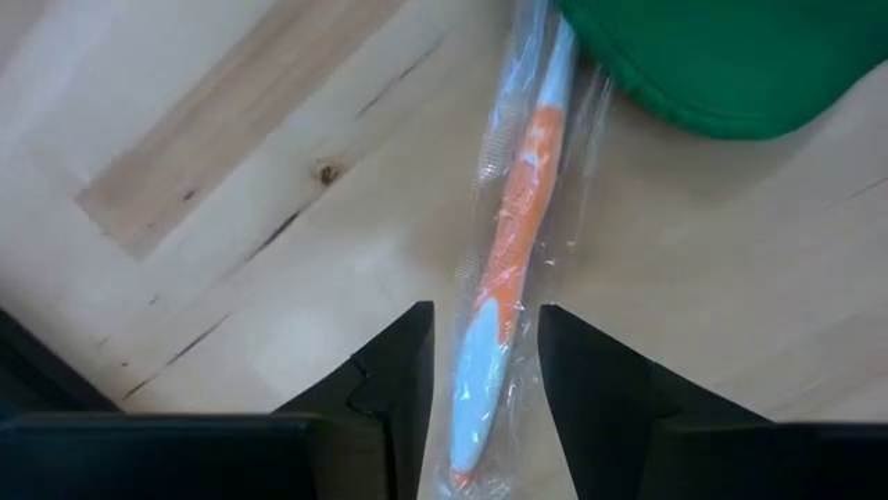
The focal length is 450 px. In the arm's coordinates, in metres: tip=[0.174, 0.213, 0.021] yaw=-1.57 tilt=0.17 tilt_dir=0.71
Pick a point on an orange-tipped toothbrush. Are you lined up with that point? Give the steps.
Orange-tipped toothbrush: at (482, 360)
Going straight down, the gripper lands at: (490, 316)
Offset right in the image ≈ -0.002 m
Offset up in the image ≈ -0.013 m
Image right, in the arm's axes = (cos(yaw), sin(yaw)) = (cos(-1.57), sin(-1.57)) = (0.001, -1.000)
Image up, in the arm's axes = (-sin(yaw), cos(yaw)) = (1.000, 0.001)
Move = offset right × image right + offset up × image up = -0.002 × (0.001, -1.000) + (-0.013) × (1.000, 0.001) = (-0.013, 0.002) m
Target = tip + move = (0.174, 0.213) + (-0.013, 0.002) = (0.161, 0.215) m
Length of the move = √((-0.013)² + 0.002²) = 0.013 m
Lined up (within 0.02 m)? 0.013 < 0.02, so yes
